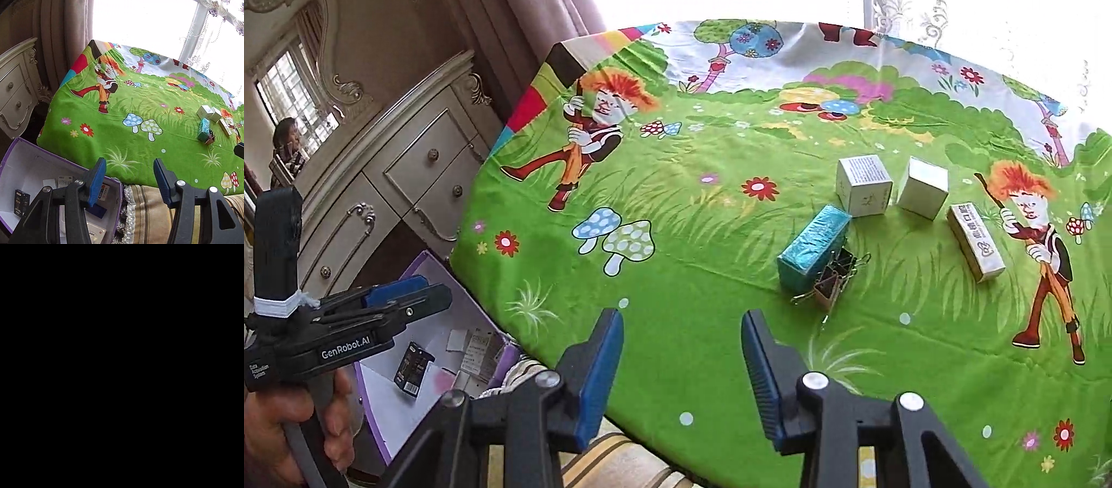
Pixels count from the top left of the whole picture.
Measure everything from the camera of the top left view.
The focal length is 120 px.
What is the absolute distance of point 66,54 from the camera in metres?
0.468

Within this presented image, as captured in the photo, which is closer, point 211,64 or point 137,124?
point 137,124

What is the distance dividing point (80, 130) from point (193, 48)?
0.733 metres

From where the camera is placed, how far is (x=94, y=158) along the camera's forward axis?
0.213 meters

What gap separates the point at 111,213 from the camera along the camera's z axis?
21.5 cm

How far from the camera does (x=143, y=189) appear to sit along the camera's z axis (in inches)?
7.06

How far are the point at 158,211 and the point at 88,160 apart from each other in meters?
0.156

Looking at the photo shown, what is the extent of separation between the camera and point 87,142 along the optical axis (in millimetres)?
224

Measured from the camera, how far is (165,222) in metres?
0.107

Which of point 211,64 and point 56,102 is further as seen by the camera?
point 211,64

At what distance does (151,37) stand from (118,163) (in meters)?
0.681

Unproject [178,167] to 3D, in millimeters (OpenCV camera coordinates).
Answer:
(125, 101, 221)

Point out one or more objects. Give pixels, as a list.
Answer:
- purple-rimmed white box (5, 163)

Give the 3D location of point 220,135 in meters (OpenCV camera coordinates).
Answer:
(0.352, 0.042, 0.303)

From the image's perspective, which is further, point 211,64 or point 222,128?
point 211,64

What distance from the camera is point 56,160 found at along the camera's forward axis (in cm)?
22.3

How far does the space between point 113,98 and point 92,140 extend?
6.26 inches

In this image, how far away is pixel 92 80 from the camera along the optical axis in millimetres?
334
